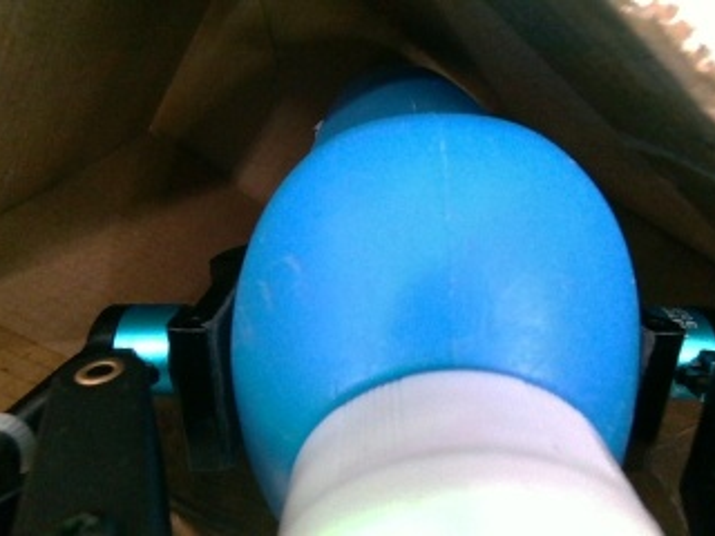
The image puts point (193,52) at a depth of 19.1 centimeters.
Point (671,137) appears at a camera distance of 6.6 centimeters.
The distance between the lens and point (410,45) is 19.1 centimeters.
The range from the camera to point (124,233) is 13.2 centimeters.
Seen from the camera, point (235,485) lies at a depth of 7.8 centimeters.
